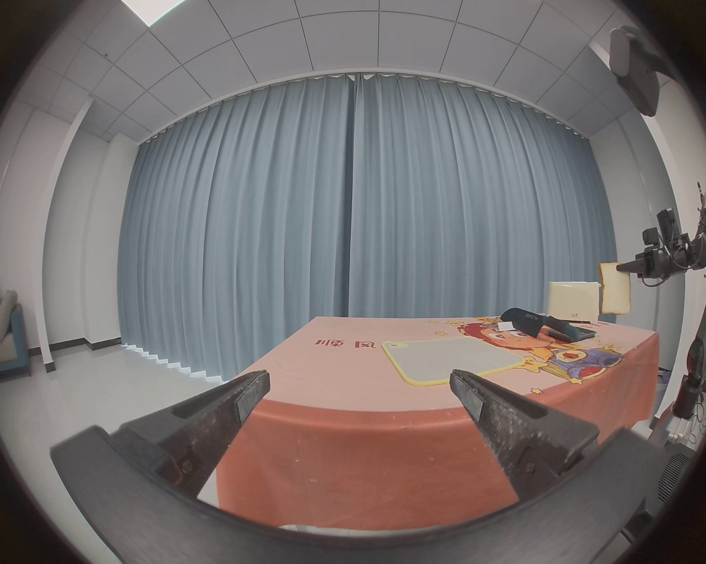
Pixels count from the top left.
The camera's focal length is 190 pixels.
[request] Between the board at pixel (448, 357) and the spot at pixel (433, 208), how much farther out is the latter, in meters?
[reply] About 0.88 meters.
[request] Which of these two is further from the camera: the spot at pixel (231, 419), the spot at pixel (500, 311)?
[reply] The spot at pixel (500, 311).
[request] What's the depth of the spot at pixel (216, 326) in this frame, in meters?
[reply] About 1.31 meters.
